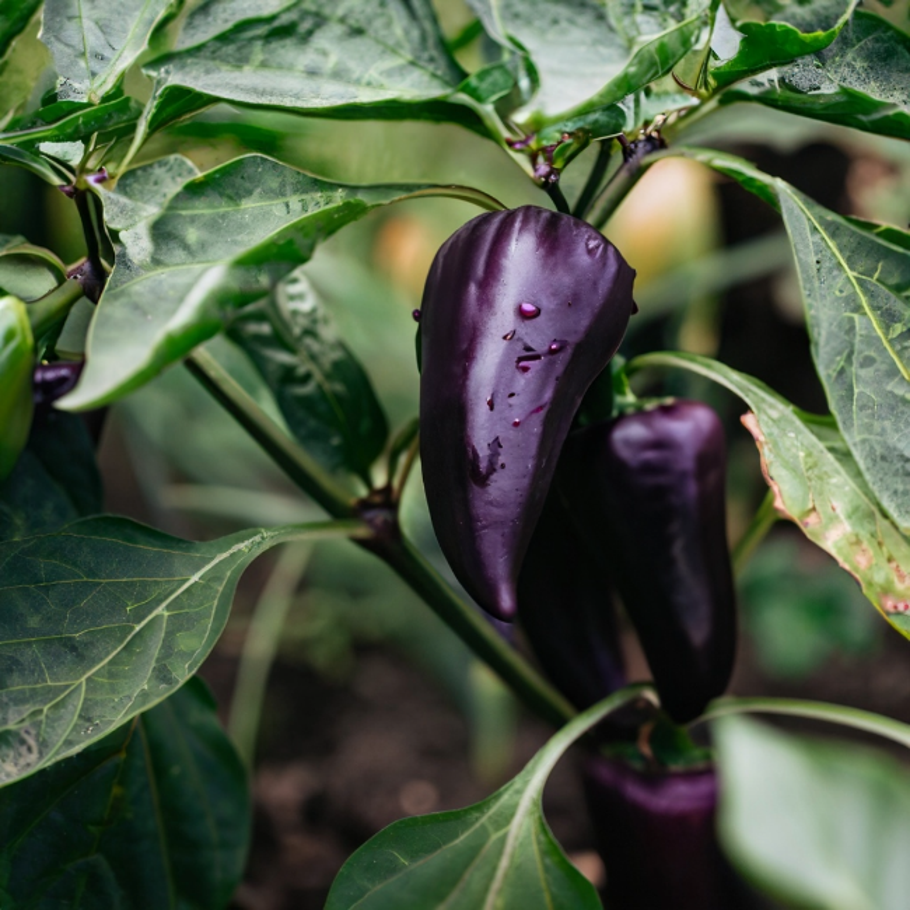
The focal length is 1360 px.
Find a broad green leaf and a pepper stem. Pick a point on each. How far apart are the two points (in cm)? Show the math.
Broad green leaf: pixel (212, 265), depth ≈ 28.6 cm
Pepper stem: pixel (385, 543), depth ≈ 37.2 cm
Offset across the image ≈ 7.2 cm
Depth offset = 37.2 - 28.6 = 8.6 cm
Total distance = √(offset across the image² + depth offset²) = √(7.2² + 8.6²) = 11.2 cm
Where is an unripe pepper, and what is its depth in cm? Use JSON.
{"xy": [510, 380], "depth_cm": 29.3}
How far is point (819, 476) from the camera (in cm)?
32.3
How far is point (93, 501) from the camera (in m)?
0.391
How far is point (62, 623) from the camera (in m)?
0.321
